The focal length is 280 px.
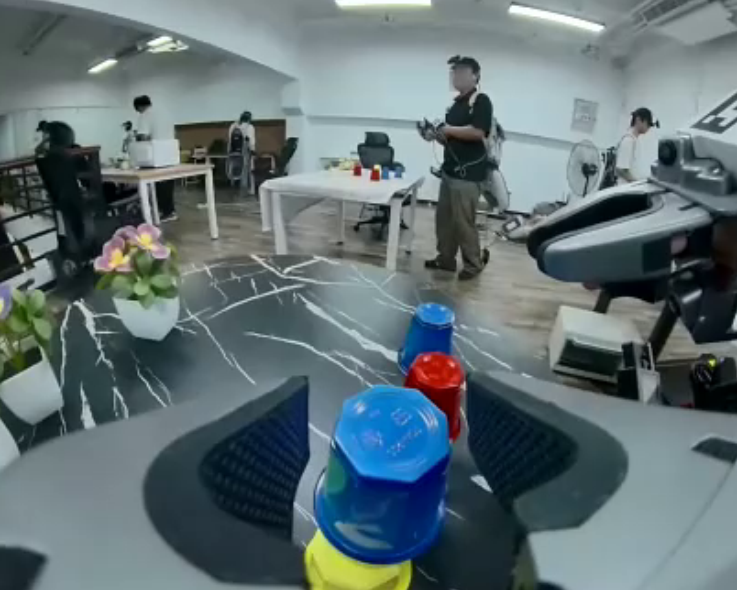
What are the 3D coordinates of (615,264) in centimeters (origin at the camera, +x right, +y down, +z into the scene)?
(13.3, -1.1, 11.9)

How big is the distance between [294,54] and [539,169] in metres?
4.417

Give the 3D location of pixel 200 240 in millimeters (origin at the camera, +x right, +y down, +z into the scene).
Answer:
(-1675, -486, 2521)

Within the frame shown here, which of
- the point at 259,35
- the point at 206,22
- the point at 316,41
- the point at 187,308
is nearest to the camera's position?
the point at 187,308

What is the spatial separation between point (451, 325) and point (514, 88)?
15.520 feet

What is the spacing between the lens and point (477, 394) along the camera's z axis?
8.3cm

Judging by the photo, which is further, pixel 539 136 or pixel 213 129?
pixel 213 129

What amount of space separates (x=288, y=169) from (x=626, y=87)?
19.466 ft

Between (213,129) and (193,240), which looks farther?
(213,129)

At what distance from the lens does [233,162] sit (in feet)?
13.084

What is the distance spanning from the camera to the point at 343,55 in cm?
338.5

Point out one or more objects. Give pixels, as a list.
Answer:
- blue cup (387, 466)
- yellow cup (356, 579)

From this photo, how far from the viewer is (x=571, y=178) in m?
3.123

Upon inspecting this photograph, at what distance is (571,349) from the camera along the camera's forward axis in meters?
1.172

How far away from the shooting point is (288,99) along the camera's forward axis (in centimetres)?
380.1

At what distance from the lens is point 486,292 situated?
6.677ft

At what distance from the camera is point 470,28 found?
2815mm

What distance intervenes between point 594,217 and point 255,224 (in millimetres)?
3338
